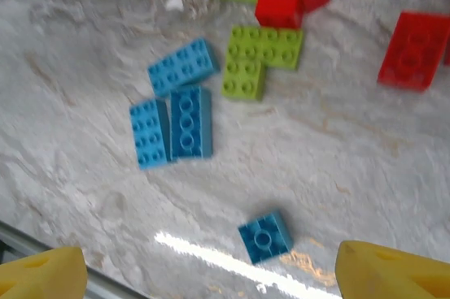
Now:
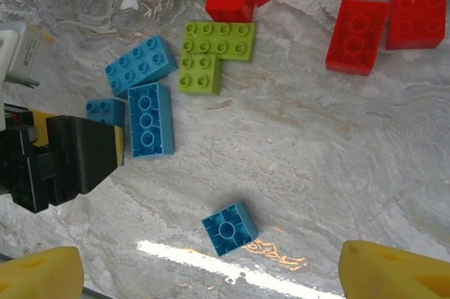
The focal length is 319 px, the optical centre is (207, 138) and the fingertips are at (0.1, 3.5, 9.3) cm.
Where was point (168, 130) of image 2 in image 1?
[208, 134]
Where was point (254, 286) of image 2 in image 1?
[285, 297]
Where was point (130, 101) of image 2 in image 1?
[171, 103]
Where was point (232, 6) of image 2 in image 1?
[281, 12]
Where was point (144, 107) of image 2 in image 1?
[185, 109]
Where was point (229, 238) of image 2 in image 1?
[264, 247]
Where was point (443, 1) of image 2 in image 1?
out of view
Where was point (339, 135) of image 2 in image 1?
[386, 152]
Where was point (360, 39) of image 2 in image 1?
[418, 54]
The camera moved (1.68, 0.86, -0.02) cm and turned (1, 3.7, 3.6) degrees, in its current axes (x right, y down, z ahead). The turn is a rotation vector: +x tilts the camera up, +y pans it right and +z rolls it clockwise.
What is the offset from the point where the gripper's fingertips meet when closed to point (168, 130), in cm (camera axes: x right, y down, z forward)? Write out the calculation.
Same point in image 1: (208, 134)
Lens distortion: small
Corrected for the turn = (208, 134) rotated by (-1, -3.7, -3.6) degrees = (187, 140)
Disparity in x = 187 - 168 = 19 px
Pixels from centre = 187 - 207 = -20 px
Depth = (focal length * move right - pixels from centre * move ahead) / disparity = (319 * 1.68 - (-20) * (-0.02)) / 19 = (535.92 - 0.4) / 19 = 535.52 / 19 = 28.2 cm
Right of the camera = (x - centre x) * depth / focal length = (168 - 207) * 28.2 / 319 = -3.4 cm
Down from the camera = (y - centre y) * depth / focal length = (130 - 138) * 28.2 / 319 = -0.7 cm
From the fingertips = (right, down, depth) - fingertips = (-3.4, -0.7, 28.2) - (0.1, 3.5, 9.3) = (-3.5, -4.2, 18.9) cm
Between the fingers? no
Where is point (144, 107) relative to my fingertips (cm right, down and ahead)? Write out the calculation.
Same point in image 1: (185, 109)
Lens distortion: small
Corrected for the turn = (185, 109) rotated by (-1, -3.7, -3.6) degrees = (163, 117)
Disparity in x = 163 - 144 = 19 px
Pixels from centre = 163 - 207 = -44 px
Depth = (focal length * move right - pixels from centre * move ahead) / disparity = (319 * 1.68 - (-44) * (-0.02)) / 19 = (535.92 - 0.88) / 19 = 535.04 / 19 = 28.2 cm
Right of the camera = (x - centre x) * depth / focal length = (144 - 207) * 28.2 / 319 = -5.6 cm
Down from the camera = (y - centre y) * depth / focal length = (107 - 138) * 28.2 / 319 = -2.7 cm
From the fingertips = (right, down, depth) - fingertips = (-5.6, -2.7, 28.2) - (0.1, 3.5, 9.3) = (-5.7, -6.2, 18.9) cm
Between the fingers? no
